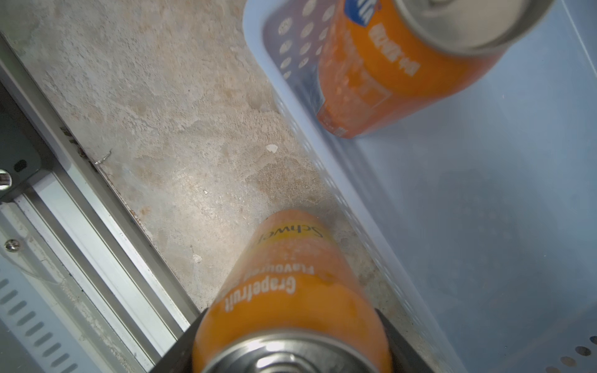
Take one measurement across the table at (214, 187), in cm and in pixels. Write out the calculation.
True size ≈ 15.1 cm
Opposite edges: (146, 235), (292, 133)
Size in the image = √((292 − 146)² + (235 − 133)²) = 178 px
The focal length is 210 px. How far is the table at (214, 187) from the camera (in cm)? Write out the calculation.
Depth = focal length × true size / size in the image = 210 × 15.1 / 178 = 17.8 cm
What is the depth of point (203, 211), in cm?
18.3
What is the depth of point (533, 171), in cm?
18.3
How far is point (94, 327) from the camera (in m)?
0.185
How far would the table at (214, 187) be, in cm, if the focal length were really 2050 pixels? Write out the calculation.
Depth = focal length × true size / size in the image = 2050 × 15.1 / 178 = 173.9 cm
